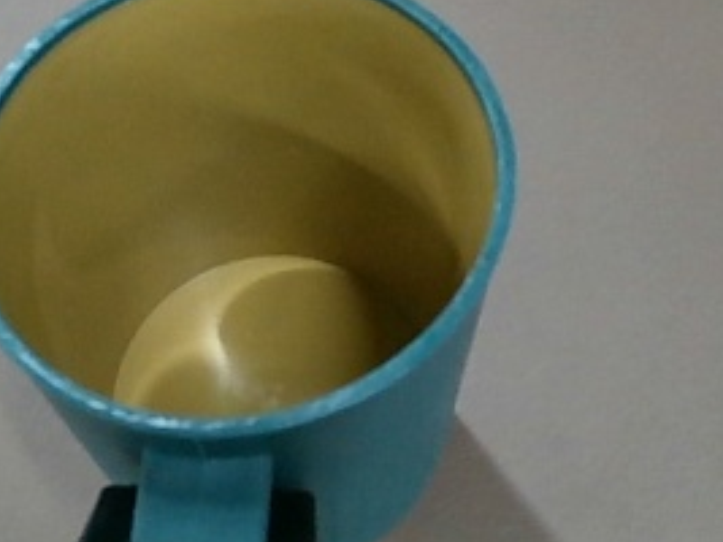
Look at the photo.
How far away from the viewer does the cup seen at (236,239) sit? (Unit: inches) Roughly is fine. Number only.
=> 9
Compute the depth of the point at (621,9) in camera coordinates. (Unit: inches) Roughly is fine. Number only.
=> 12
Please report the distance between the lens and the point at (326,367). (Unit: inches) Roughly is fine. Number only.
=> 9
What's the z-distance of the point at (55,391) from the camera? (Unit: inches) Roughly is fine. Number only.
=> 5
